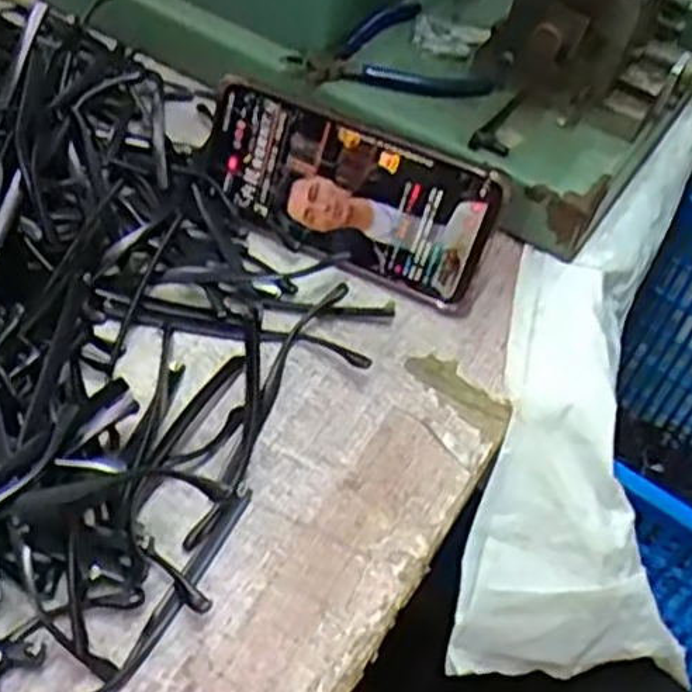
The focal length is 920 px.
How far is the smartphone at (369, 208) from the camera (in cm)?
49.1
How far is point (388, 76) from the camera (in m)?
0.572
